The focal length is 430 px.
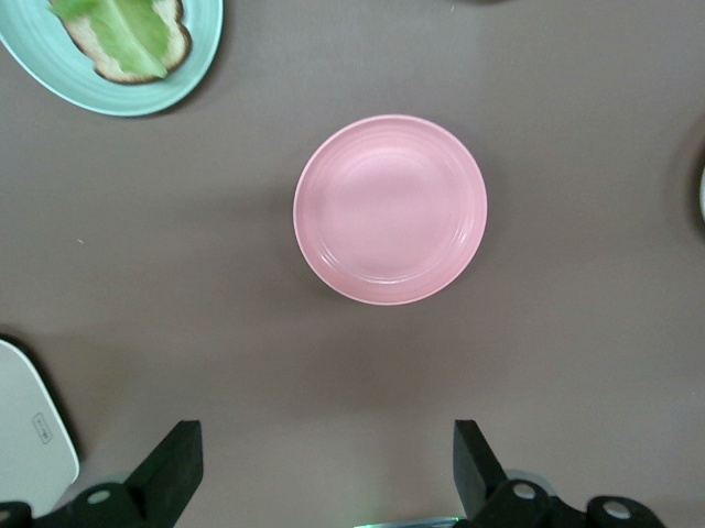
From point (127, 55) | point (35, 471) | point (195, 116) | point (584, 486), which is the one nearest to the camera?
point (127, 55)

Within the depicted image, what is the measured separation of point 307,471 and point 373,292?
285 millimetres

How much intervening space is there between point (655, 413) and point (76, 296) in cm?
73.6

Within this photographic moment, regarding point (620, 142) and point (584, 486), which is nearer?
point (620, 142)

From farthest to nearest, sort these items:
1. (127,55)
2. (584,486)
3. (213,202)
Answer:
(584,486)
(213,202)
(127,55)

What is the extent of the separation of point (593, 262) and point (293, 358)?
1.199 feet

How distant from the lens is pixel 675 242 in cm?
48.0

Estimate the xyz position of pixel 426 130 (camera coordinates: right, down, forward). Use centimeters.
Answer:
(6.9, -13.4, 41.3)

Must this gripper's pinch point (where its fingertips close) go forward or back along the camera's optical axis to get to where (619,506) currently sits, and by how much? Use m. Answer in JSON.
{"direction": "back", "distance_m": 0.070}

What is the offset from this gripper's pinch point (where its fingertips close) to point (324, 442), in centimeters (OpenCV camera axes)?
(-3.1, 16.7, 39.6)

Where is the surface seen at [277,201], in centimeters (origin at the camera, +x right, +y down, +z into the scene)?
(-8.3, -7.0, 44.8)

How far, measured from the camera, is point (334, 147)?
417 millimetres

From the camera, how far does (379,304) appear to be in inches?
18.45

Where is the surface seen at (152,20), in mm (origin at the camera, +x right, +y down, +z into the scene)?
(-176, -215, 365)

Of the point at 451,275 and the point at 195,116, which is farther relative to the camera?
the point at 451,275

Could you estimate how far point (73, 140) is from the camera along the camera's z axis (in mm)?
417

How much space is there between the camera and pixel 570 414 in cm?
55.8

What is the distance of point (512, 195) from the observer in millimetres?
455

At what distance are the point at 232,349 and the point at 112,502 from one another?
417mm

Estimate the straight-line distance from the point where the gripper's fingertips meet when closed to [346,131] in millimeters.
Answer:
312

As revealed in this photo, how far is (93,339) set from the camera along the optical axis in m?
0.495

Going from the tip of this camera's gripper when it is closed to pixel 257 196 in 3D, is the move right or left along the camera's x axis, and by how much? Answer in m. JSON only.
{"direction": "left", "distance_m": 0.093}

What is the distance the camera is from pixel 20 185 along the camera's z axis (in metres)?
0.431

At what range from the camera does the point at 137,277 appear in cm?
47.1

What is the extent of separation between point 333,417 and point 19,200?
0.426 metres

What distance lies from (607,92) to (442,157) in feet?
0.579

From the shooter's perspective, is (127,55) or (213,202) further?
(213,202)
